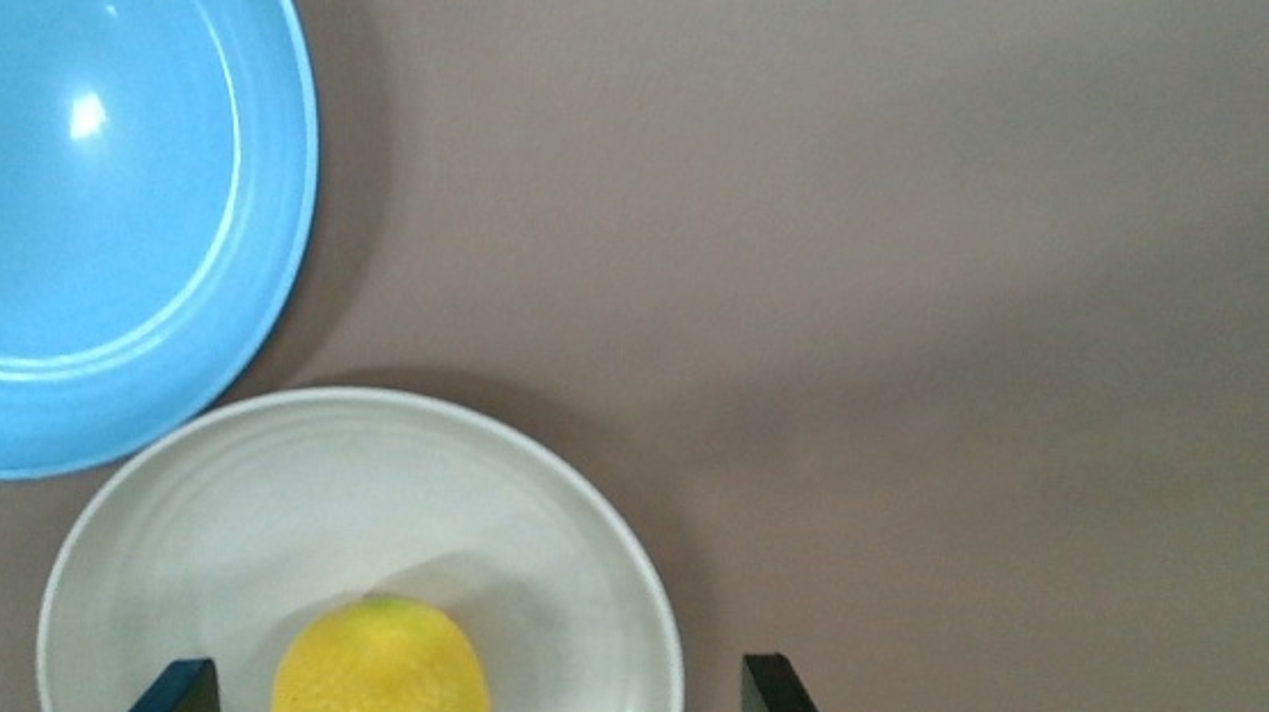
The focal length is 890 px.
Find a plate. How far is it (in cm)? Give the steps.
Pixel: (298, 502)
Edge pixels: (40, 639), (676, 639)
Size in the image = 676 - 40 = 636 px
Actual size ≈ 19.6 cm
Distance = focal length * actual size / size in the image = 890 * 19.6 / 636 = 27.4 cm
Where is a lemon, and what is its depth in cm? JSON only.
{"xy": [381, 703], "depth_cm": 23.9}
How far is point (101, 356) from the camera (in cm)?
26.2
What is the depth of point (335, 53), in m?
0.239
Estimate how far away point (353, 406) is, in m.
0.252
